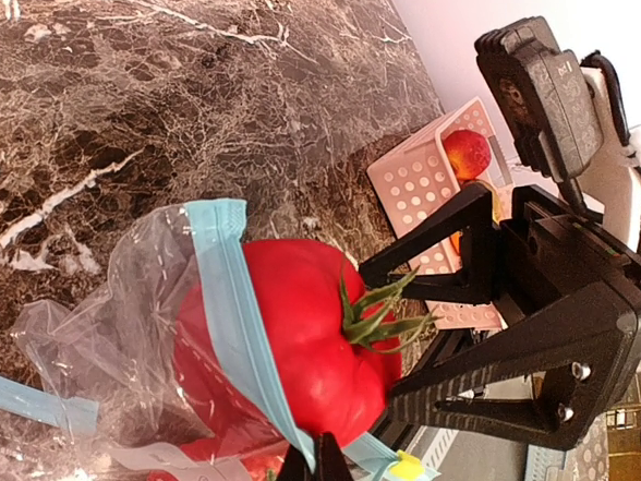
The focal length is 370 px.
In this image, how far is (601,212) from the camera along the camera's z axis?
0.123m

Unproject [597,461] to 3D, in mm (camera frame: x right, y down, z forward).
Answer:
(559, 433, 510)

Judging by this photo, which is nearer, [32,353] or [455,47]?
[32,353]

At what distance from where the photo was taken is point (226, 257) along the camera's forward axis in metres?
0.092

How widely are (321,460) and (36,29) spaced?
0.791 feet

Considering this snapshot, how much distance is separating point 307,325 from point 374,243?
0.806ft

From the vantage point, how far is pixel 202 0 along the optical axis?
9.60 inches

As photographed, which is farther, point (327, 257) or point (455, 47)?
point (455, 47)

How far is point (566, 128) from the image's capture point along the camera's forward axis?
0.097 meters

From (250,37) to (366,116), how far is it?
0.157 metres

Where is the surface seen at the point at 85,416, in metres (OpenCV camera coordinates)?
(-0.102, 0.076, 0.127)

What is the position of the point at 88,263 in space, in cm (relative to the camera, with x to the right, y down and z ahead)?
(-10.9, 1.0, 15.3)

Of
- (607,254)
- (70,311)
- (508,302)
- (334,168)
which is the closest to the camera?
(607,254)

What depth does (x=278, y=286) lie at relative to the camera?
0.100 metres

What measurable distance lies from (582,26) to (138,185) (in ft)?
2.393

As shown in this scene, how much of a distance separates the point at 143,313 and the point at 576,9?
2.527ft

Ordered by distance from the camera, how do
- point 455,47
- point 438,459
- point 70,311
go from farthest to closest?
point 455,47 → point 438,459 → point 70,311

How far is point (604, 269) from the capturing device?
101 mm

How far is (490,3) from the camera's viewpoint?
0.558 m

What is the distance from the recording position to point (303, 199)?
27.8cm

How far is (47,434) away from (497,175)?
60.2 centimetres

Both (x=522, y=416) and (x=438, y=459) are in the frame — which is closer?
(x=522, y=416)

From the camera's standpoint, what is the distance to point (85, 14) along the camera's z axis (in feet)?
0.552
